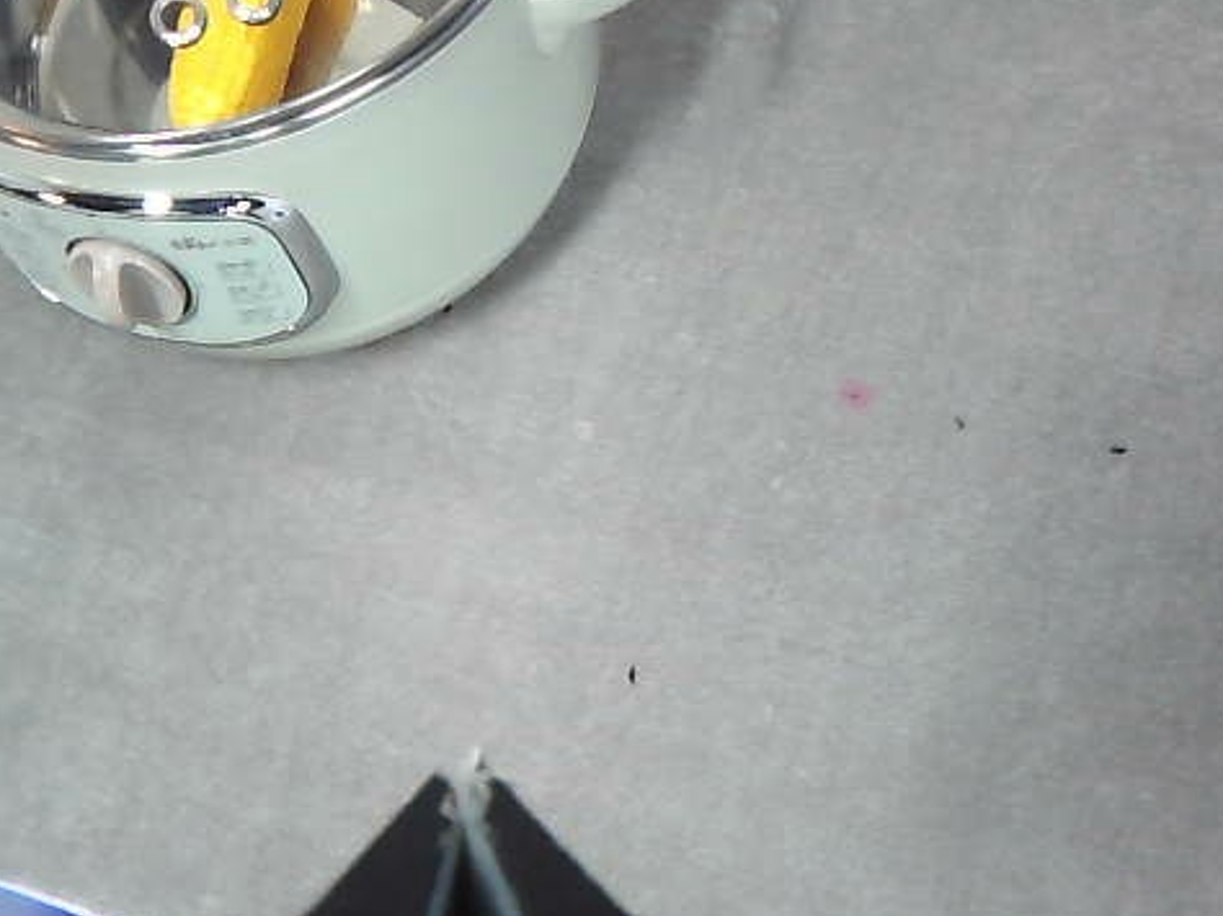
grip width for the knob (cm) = 3.8
